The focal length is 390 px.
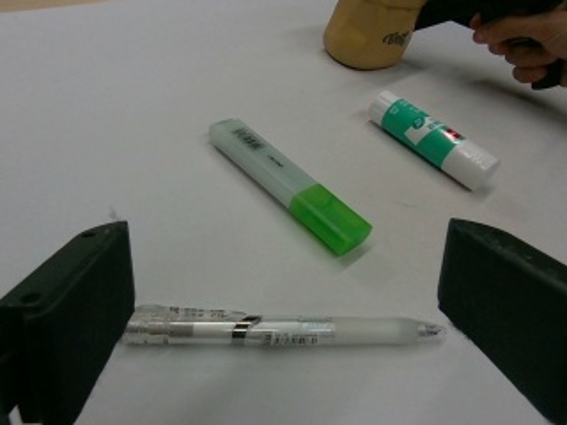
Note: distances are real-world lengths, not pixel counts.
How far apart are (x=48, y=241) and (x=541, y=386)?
7.39 inches

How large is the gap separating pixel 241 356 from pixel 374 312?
0.07 metres

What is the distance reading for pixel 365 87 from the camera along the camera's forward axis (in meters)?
0.36

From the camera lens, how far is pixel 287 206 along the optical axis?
0.21 meters

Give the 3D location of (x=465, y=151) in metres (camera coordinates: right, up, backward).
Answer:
(0.119, 0.040, -0.262)

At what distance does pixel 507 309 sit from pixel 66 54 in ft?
1.13

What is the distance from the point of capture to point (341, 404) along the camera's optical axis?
5.91 inches

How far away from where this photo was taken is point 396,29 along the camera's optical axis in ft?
1.17

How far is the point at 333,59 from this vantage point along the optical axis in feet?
1.27

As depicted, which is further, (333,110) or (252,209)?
(333,110)

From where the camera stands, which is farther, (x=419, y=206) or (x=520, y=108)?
(x=520, y=108)

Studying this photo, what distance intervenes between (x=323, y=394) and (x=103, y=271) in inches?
4.28

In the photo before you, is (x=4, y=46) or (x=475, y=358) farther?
(x=4, y=46)

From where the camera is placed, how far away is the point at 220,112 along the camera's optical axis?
0.28 m

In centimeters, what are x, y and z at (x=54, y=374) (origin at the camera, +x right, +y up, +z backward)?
(-3.8, -2.7, -6.0)

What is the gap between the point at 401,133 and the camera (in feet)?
0.94

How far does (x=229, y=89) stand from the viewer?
12.13 inches

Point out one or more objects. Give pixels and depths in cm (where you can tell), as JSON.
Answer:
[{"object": "tan cup", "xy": [367, 36], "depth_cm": 35.9}, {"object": "clear pen", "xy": [280, 330]}]
